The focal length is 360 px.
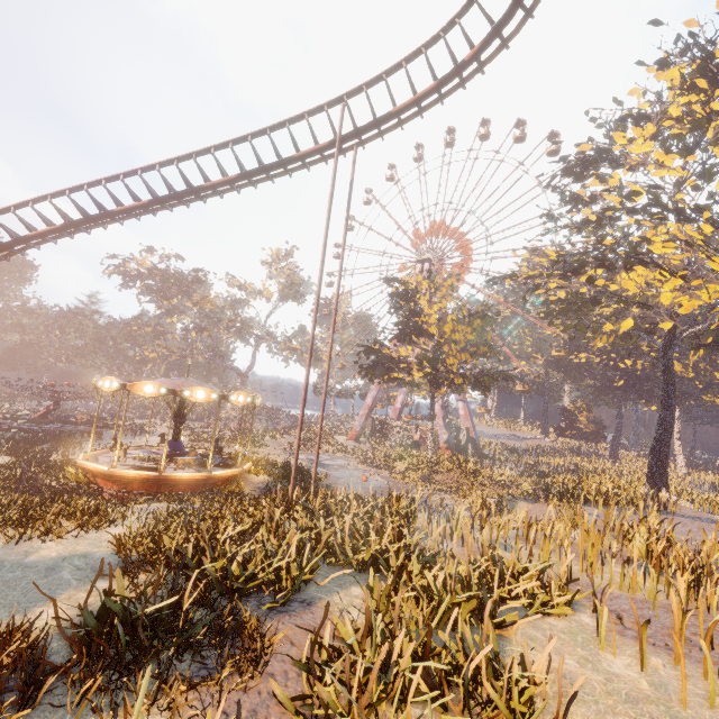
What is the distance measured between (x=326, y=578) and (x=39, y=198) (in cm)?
2057

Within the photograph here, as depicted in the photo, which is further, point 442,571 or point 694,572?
point 694,572

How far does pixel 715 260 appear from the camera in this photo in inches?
736

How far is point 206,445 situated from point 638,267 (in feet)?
113

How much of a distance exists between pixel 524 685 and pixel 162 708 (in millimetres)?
4626

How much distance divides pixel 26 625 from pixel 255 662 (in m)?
3.61

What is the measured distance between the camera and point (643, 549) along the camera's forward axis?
11117mm

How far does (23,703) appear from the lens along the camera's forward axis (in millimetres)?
4000

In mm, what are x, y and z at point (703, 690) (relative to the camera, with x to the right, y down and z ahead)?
(5560, 5342, 5805)

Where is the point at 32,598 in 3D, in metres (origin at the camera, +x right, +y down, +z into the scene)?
(-5.59, 4.07, 6.13)

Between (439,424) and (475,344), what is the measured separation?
1459 centimetres

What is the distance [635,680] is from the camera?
5836 millimetres

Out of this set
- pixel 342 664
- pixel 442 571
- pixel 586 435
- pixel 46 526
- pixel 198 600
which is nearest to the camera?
pixel 342 664

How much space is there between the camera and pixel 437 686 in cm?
519

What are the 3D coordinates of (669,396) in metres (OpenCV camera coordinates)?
(22.13, 2.61, 25.70)

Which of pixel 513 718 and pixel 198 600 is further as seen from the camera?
pixel 198 600

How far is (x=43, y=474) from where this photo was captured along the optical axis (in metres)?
18.3

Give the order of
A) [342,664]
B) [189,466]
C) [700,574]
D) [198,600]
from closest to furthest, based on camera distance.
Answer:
[342,664] → [198,600] → [700,574] → [189,466]

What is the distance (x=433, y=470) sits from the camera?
30.9m

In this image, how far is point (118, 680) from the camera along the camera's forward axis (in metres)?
4.48

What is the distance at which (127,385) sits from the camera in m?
15.3

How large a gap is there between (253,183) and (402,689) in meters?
18.6

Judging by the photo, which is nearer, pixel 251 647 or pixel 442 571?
pixel 251 647
